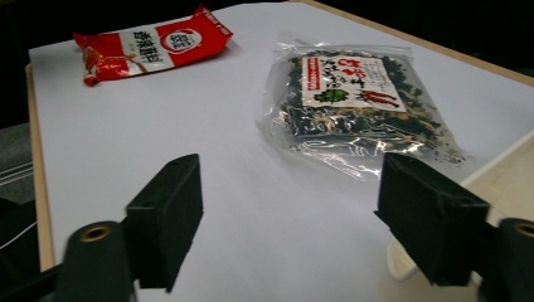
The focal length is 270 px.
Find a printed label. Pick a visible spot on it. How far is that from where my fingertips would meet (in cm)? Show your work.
Where the fingertips would meet: at (288, 166), depth ≈ 11.2 cm
Printed label: at (345, 81), depth ≈ 30.1 cm
Forward = object depth - fingertip depth = 30.1 - 11.2 = 18.9 cm
Right of the fingertips ≈ 7.8 cm
Down from the fingertips ≈ -8.4 cm
Distance = √(forward² + right² + down²) = √(18.9² + 7.8² + (-8.4)²) = 22.1 cm
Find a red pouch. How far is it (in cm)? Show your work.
Location: (125, 53)
Edges: (85, 59), (225, 27)
Span in pixels = √((225 - 85)² + (59 - 27)²) = 144 px
True span ≈ 20.4 cm
Depth = focal length · true span / span in pixels = 270 · 20.4 / 144 = 38.2 cm
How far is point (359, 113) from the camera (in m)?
0.256
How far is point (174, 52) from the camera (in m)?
0.405
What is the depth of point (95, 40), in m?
0.407
